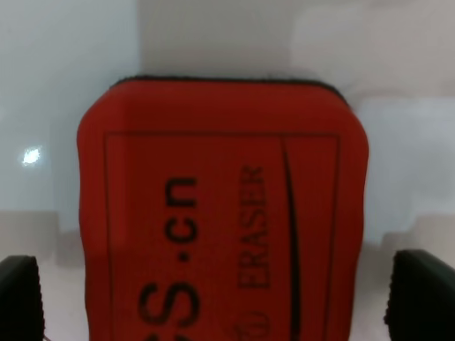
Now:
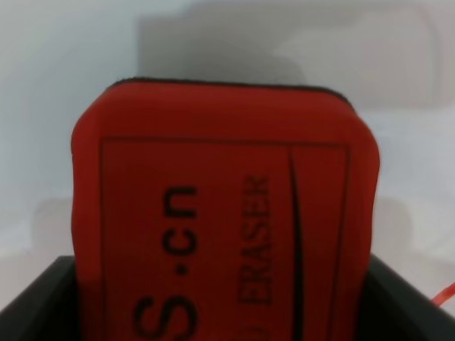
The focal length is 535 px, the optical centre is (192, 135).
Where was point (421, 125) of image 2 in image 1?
out of view
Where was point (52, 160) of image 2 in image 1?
hidden
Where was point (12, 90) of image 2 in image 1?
[114, 22]
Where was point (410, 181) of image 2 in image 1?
out of view
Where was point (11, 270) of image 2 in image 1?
hidden
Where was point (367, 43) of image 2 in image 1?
out of view
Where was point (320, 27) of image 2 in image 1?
out of view
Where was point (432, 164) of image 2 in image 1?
out of view
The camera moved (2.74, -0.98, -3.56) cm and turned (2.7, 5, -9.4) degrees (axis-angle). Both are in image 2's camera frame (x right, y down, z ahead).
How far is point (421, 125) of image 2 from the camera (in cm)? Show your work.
Match in image 1: out of view, so can't triangulate
Estimated depth ≈ 15.1 cm
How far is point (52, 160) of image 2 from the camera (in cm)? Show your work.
Match in image 1: hidden, so can't triangulate
Estimated depth ≈ 15.7 cm
